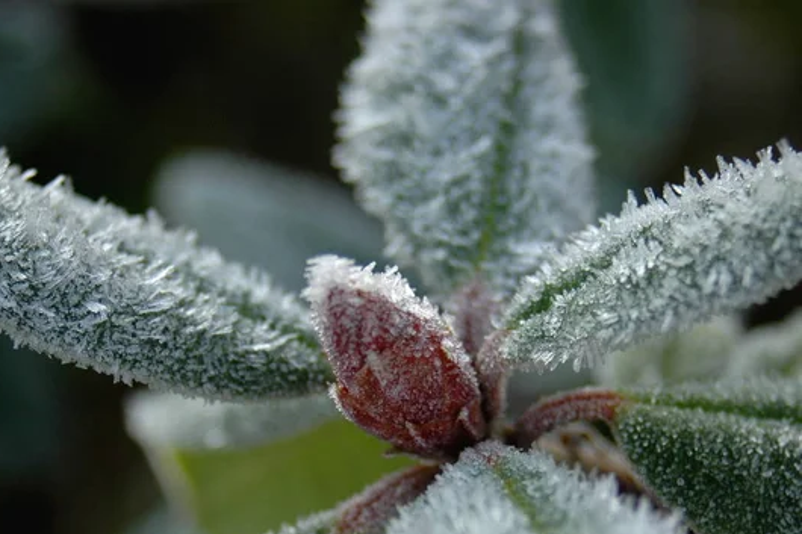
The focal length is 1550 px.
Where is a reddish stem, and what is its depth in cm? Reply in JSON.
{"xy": [566, 412], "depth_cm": 14.3}
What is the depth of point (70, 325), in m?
0.128
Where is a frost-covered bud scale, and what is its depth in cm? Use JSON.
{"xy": [394, 360], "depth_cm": 12.9}
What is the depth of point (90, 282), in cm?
13.0
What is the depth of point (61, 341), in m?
0.128
